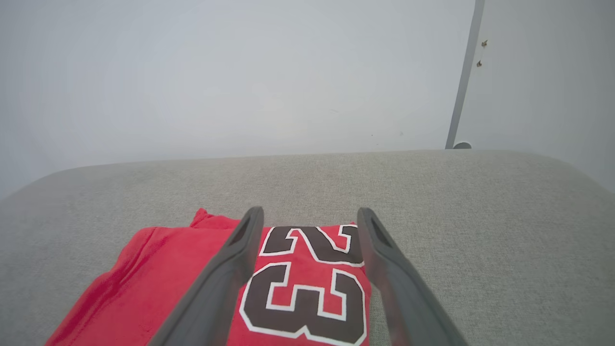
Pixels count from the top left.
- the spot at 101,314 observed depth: 0.18 meters
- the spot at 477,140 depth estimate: 0.55 meters
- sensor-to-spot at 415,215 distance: 0.26 meters
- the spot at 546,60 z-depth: 0.44 meters
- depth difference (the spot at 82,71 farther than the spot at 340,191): 0.26 meters
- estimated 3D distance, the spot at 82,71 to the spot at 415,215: 0.80 meters
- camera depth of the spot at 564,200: 0.26 meters
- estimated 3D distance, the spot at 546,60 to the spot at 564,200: 0.36 meters
